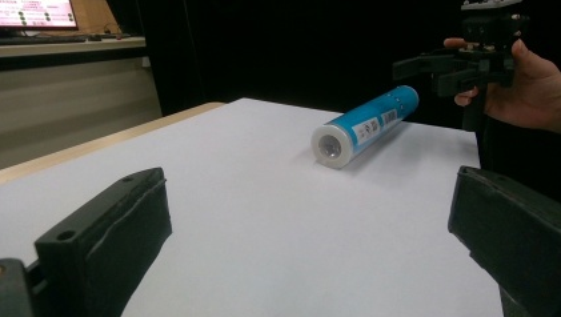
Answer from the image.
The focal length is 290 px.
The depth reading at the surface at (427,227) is 0.28 meters.
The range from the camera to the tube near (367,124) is 0.40 meters.
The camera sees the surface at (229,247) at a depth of 0.25 meters.
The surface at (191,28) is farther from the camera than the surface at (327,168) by 0.71 meters.
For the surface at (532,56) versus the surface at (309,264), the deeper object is the surface at (532,56).
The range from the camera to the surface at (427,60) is 0.39 meters.
